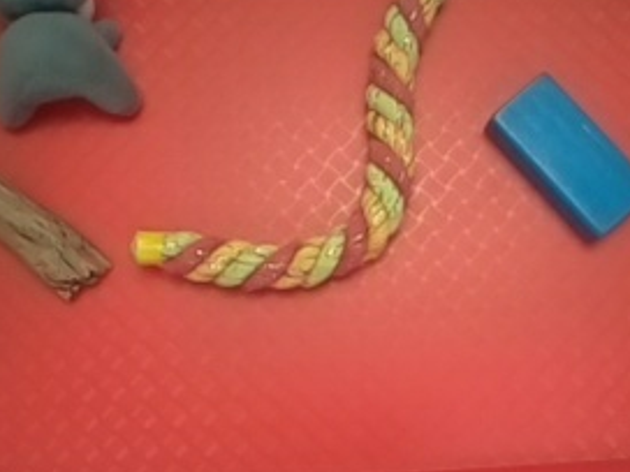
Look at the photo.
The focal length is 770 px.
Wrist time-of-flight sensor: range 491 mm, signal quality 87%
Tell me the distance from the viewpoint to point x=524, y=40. 33.1 cm
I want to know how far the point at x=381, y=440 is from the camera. 30.6 cm
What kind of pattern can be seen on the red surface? A crisscross, woven-looking texture
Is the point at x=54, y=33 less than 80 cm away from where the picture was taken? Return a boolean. True
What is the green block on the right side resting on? The block is blue; it's on a red surface.
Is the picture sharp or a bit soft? It is a bit soft and blurry.
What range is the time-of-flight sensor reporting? 491 mm
